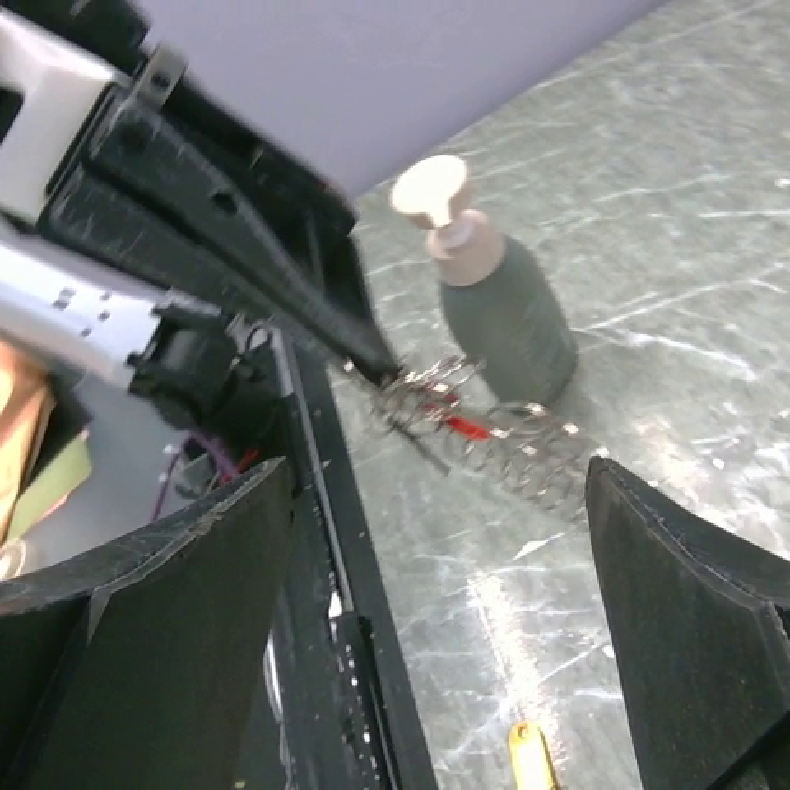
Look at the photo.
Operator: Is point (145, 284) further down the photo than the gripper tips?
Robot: No
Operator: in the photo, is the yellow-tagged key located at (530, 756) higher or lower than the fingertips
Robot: Lower
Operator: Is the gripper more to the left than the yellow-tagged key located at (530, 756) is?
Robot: Yes
